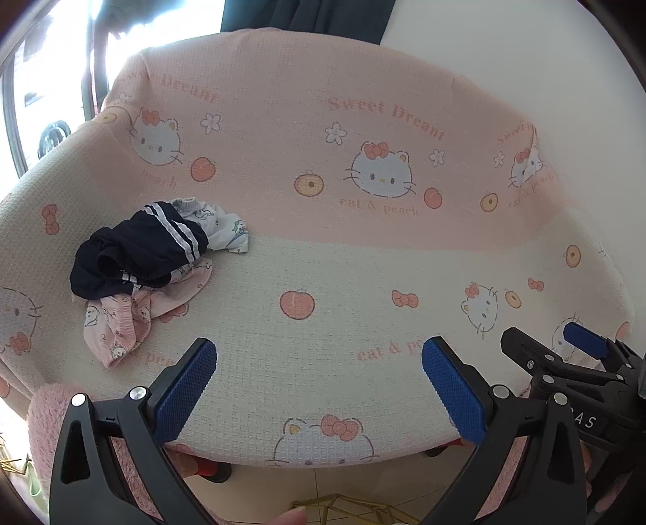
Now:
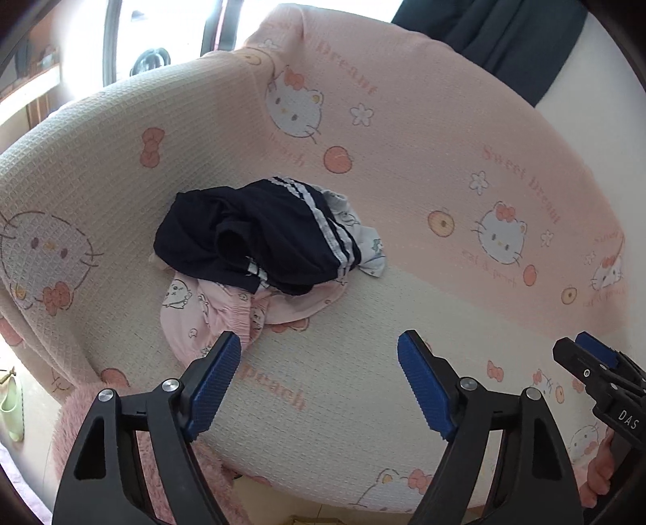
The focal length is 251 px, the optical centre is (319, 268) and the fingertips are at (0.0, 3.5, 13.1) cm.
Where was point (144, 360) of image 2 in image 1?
[85, 373]
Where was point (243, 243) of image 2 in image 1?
[114, 262]
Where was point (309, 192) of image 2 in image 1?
[161, 207]
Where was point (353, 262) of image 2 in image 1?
[198, 245]
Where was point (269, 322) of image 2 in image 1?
[154, 315]
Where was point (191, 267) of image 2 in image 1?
[95, 293]
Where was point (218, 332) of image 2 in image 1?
[115, 330]
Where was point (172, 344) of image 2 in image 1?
[94, 351]
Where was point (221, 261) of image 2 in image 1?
[109, 280]
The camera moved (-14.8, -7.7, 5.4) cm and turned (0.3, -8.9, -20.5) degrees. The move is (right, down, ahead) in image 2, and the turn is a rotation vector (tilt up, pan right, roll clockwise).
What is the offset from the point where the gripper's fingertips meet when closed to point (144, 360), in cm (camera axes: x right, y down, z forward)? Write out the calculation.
In image 1: (85, 373)
Lens distortion: too large to triangulate
Depth ≈ 23.4 cm
Right of the camera ≈ -21.3 cm
Down from the camera ≈ 11.2 cm
From the fingertips = (right, down, depth) − fingertips = (-21.3, 11.2, 23.4) − (0.0, 3.5, 13.1) = (-21.3, 7.7, 10.3) cm
Between the fingers? no
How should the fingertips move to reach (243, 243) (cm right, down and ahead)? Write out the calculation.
In image 1: (114, 262)
Lens distortion: too large to triangulate
Depth ≈ 26.3 cm
Right of the camera ≈ -8.3 cm
Down from the camera ≈ -2.7 cm
From the fingertips = (right, down, depth) − fingertips = (-8.3, -2.7, 26.3) − (0.0, 3.5, 13.1) = (-8.3, -6.2, 13.2) cm
Between the fingers? no
